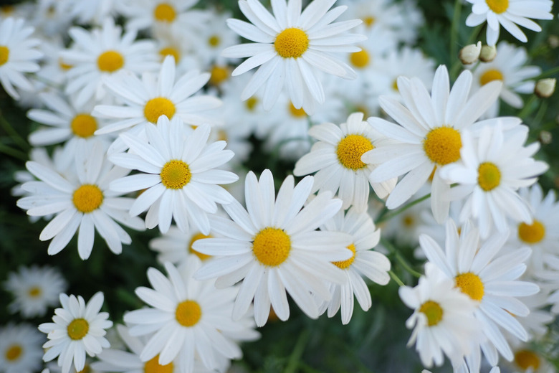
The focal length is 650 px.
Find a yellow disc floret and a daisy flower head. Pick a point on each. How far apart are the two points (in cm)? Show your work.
Yellow disc floret: at (271, 246), depth ≈ 22.2 cm
Daisy flower head: at (426, 134), depth ≈ 22.8 cm
Offset in the image plane ≈ 6.6 cm
Depth offset = 22.8 - 22.2 = 0.6 cm
Distance = √(offset in the image plane² + depth offset²) = √(6.6² + 0.6²) = 6.6 cm
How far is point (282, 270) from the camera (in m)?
0.22
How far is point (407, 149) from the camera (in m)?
0.23
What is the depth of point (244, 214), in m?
0.23
